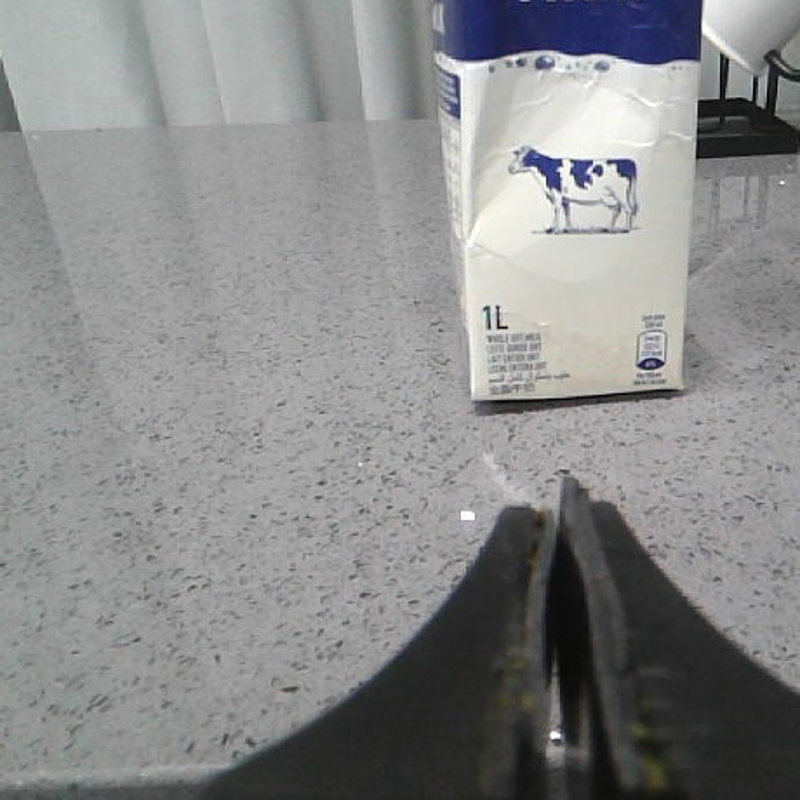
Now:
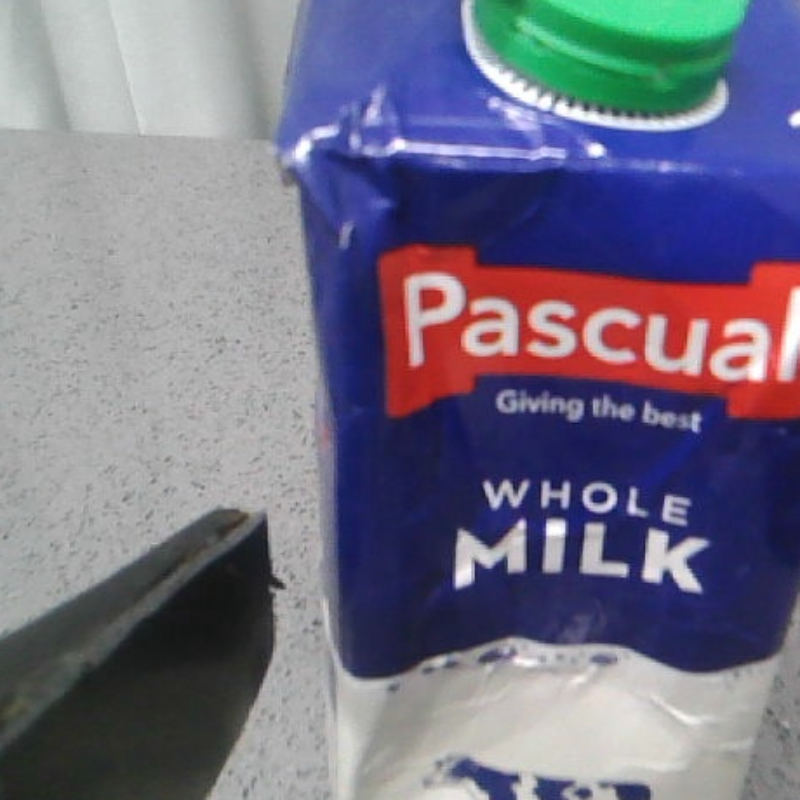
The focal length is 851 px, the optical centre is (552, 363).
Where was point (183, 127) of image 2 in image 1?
[260, 117]
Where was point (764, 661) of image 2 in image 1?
[687, 61]
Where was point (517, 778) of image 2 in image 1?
[560, 162]
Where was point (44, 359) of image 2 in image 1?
[188, 219]
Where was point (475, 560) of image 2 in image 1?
out of view
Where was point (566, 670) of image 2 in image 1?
[581, 76]
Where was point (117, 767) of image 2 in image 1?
on the gripper
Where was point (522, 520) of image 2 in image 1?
out of view
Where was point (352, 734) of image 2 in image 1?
[469, 118]
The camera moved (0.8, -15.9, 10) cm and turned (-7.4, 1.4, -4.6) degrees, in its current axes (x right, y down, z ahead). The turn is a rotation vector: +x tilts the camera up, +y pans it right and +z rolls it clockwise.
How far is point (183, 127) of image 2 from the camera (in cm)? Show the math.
Match in image 1: (260, 117)
Lens distortion: small
Without the rotation = (260, 117) rotated by (7.4, -1.4, 4.6) degrees = (248, -36)
Parallax in y = -36 - 127 = -163 px
Pixels from centre = -36 - 363 = -399 px
Depth = (focal length * move down - pixels from centre * move ahead) / parallax = (851 * (-15.9) - (-399) * 10) / (-163) = (-13530.9 - (-3990)) / (-163) = -9540.9 / (-163) = 58.5 cm
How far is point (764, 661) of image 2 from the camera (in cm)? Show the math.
Match in image 1: (687, 61)
Lens distortion: small
Without the rotation = (687, 61) rotated by (7.4, -1.4, 4.6) degrees = (702, -56)
Parallax in y = -56 - 661 = -717 px
Pixels from centre = -56 - 363 = -419 px
Depth = (focal length * move down - pixels from centre * move ahead) / parallax = (851 * (-15.9) - (-419) * 10) / (-717) = (-13530.9 - (-4190)) / (-717) = -9340.9 / (-717) = 13.0 cm
